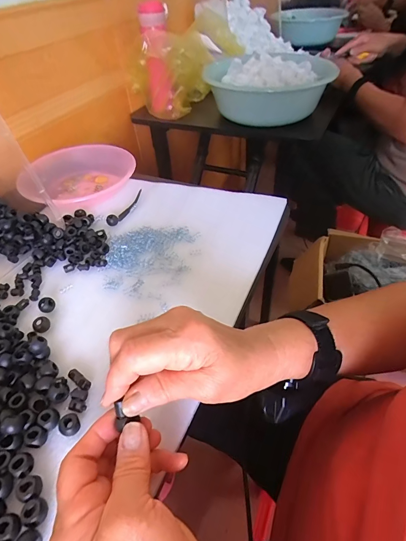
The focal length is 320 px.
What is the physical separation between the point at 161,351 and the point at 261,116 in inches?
27.19

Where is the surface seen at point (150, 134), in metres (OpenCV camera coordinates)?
(-0.137, -0.357, 0.846)

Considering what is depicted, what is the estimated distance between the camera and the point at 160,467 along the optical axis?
24.2 centimetres

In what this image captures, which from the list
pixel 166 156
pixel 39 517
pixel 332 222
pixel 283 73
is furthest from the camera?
pixel 332 222

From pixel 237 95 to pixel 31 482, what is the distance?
0.714 m

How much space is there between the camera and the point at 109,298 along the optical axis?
1.255 ft

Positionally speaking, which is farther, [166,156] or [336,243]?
[166,156]

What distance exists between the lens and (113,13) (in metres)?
0.676

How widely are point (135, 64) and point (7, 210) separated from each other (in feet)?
1.706

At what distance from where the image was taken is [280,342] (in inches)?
10.59

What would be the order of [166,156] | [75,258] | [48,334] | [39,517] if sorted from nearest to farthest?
1. [39,517]
2. [48,334]
3. [75,258]
4. [166,156]

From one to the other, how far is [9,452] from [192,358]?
0.583ft

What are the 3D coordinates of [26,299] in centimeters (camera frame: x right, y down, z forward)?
(-21.0, 3.5, 38.4)

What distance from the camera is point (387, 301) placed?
32.4cm

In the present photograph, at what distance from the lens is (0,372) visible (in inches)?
12.13

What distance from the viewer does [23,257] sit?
0.432m

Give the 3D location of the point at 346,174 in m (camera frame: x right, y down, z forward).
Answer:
(0.454, -0.305, 1.020)

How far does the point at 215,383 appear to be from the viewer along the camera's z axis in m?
0.215

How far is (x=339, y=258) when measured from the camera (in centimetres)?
71.3

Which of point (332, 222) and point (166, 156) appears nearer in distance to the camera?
point (166, 156)

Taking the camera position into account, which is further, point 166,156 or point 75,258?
point 166,156

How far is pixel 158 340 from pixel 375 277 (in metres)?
0.577

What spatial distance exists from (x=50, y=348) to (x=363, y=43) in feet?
3.634
